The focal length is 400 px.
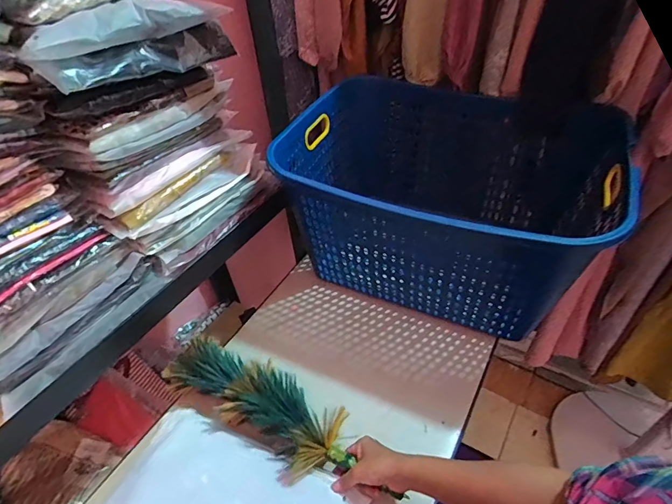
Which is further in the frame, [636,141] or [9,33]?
[636,141]

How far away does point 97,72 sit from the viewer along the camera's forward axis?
500mm

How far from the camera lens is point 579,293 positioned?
40.14 inches

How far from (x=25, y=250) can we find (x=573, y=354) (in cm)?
128.3

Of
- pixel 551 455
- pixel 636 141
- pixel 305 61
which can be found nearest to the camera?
pixel 636 141

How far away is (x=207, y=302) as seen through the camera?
4.456ft

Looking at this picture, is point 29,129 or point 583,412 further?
point 583,412

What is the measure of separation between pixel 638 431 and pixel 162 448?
1.29 metres

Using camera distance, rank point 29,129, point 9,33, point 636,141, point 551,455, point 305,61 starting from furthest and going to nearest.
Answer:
point 551,455
point 305,61
point 636,141
point 29,129
point 9,33

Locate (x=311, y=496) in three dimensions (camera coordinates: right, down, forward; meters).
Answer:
(-0.034, 0.335, 0.553)

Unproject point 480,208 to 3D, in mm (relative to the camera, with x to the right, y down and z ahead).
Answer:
(346, -104, 971)

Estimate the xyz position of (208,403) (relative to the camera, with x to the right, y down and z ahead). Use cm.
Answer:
(-21.3, 25.2, 67.2)

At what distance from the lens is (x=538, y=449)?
1.24 m

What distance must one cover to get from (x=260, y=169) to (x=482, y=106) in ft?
1.53

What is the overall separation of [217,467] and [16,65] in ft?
1.94

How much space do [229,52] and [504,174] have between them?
600 mm

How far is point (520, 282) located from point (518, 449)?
0.91 metres

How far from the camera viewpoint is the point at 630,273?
883 mm

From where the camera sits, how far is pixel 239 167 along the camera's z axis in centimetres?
76.2

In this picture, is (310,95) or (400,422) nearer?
(400,422)

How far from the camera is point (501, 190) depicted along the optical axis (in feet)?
2.98

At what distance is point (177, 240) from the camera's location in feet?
2.24

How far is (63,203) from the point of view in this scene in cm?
58.6
